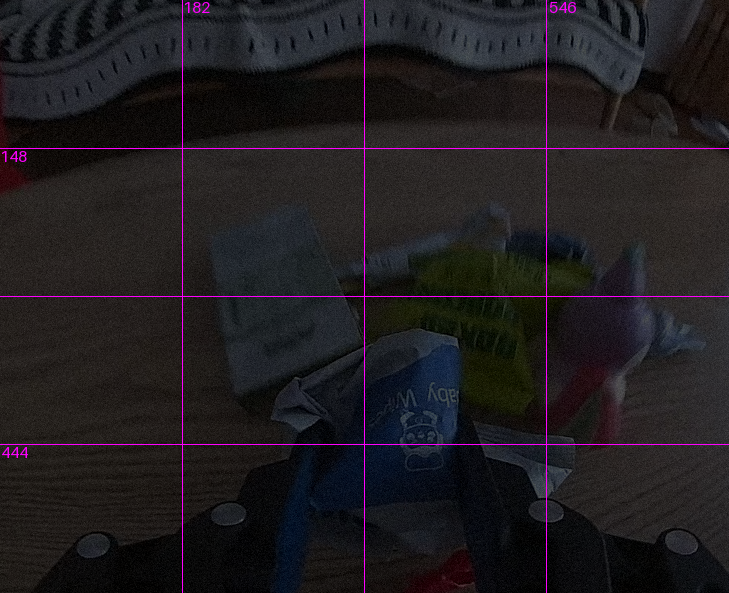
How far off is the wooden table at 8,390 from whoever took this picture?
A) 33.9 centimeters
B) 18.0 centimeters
B
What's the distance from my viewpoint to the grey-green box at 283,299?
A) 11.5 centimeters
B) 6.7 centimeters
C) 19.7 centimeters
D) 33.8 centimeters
C
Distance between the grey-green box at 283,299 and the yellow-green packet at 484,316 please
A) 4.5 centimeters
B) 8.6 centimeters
B
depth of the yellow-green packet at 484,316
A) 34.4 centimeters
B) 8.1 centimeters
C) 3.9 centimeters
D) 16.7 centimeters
D
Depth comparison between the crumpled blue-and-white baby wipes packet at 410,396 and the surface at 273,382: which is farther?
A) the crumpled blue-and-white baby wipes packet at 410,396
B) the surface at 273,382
B
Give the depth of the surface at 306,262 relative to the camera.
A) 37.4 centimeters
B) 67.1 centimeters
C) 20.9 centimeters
C
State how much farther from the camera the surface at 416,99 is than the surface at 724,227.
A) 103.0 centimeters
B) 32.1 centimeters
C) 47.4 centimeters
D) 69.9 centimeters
A
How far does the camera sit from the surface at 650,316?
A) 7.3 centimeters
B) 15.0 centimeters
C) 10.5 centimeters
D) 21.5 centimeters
B
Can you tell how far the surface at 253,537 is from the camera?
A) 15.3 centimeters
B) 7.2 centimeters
B
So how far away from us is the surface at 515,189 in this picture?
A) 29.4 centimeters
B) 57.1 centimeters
A
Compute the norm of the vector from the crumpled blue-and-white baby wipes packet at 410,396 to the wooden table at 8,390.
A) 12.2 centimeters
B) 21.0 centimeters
B
